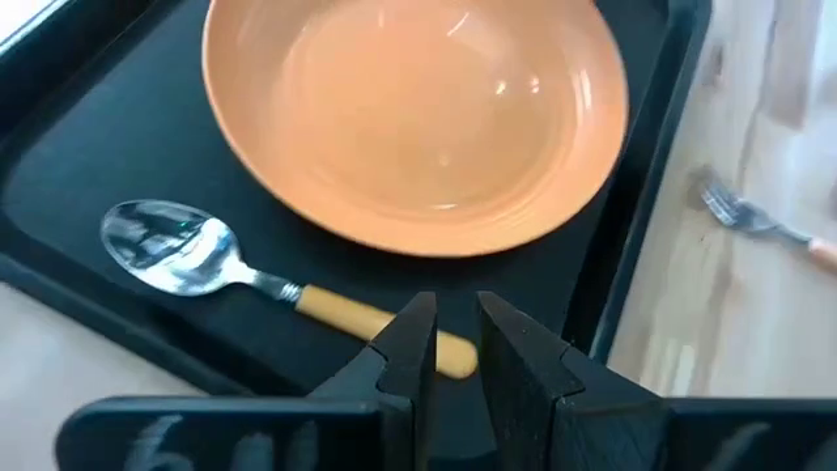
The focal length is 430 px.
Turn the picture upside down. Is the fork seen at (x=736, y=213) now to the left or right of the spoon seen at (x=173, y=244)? left
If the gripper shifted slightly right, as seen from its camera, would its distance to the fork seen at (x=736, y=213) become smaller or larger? smaller
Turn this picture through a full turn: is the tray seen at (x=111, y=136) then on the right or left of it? left
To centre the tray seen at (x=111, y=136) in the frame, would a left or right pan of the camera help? left
